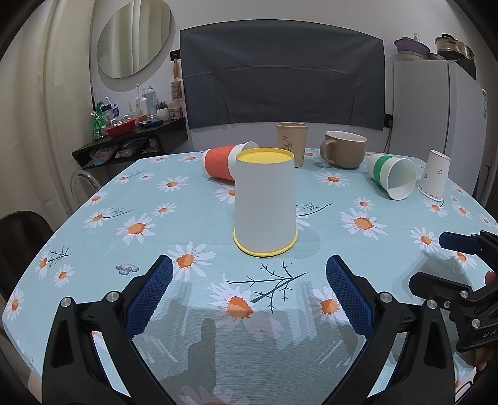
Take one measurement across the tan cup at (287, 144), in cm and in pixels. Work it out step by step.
Real span ≈ 5.7 cm
Edges: (277, 144), (306, 144)
Apparent span = 306 − 277 = 29 px
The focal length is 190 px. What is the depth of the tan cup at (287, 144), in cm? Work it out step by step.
Depth = focal length × real span / apparent span = 190 × 5.7 / 29 = 37.3 cm
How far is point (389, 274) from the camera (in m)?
0.14
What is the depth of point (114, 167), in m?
1.05
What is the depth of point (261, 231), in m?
0.17
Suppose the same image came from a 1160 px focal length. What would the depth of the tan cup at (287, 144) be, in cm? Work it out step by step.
Depth = focal length × real span / apparent span = 1160 × 5.7 / 29 = 228.0 cm
